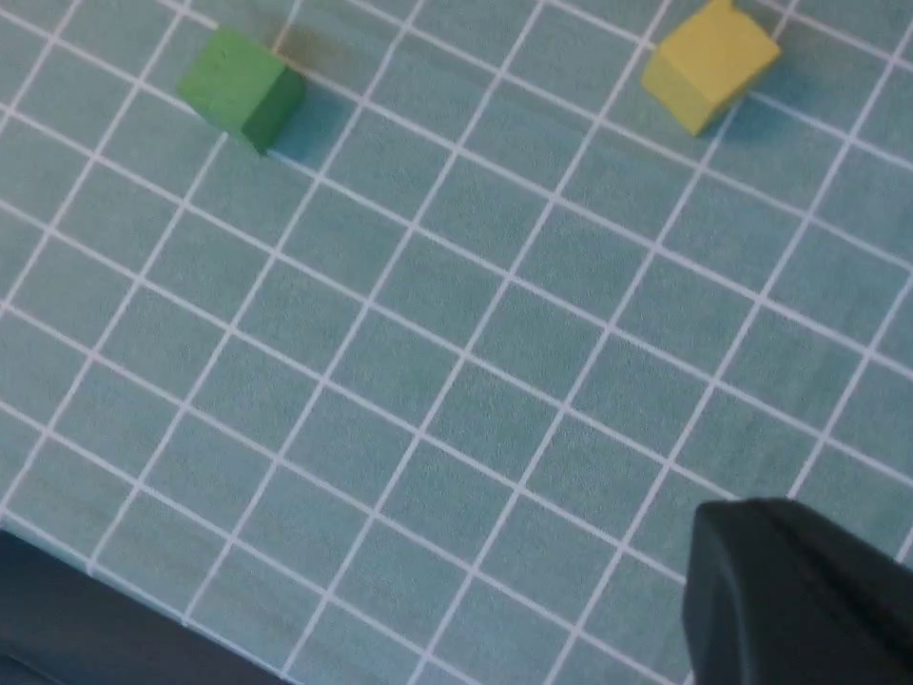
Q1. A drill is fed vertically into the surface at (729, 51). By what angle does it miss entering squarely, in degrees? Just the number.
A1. 1

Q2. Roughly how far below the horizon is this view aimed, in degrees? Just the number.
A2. 82

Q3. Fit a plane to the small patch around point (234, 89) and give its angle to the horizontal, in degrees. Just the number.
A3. 1

